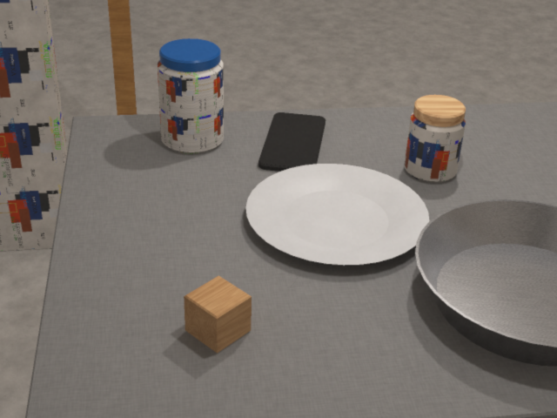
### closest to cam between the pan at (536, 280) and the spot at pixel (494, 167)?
pan at (536, 280)

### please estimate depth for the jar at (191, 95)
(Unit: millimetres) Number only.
1013

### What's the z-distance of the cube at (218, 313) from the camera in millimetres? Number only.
736

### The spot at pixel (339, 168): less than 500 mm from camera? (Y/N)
N

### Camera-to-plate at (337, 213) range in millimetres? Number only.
951

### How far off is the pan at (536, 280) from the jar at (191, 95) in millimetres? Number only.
462

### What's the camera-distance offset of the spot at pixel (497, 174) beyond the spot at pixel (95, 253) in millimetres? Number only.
168

